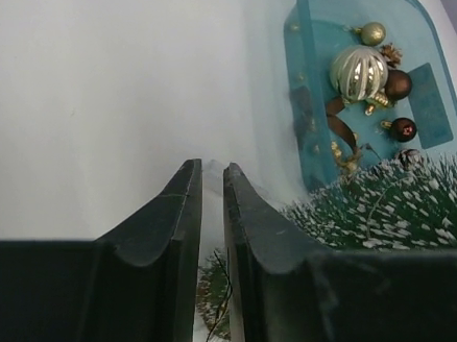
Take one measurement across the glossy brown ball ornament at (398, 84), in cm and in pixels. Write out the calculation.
Actual span ≈ 4.7 cm
Endpoints: (395, 101), (402, 71)
Apparent span = √((402 − 395)² + (101 − 71)²) = 31 px
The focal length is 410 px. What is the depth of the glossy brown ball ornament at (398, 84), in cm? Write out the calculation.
Depth = focal length × actual span ÷ apparent span = 410 × 4.7 ÷ 31 = 62.2 cm
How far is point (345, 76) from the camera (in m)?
0.550
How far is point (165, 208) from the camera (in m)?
0.098
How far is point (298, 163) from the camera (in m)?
0.523
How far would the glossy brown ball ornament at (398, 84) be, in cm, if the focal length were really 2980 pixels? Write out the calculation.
Depth = focal length × actual span ÷ apparent span = 2980 × 4.7 ÷ 31 = 451.8 cm
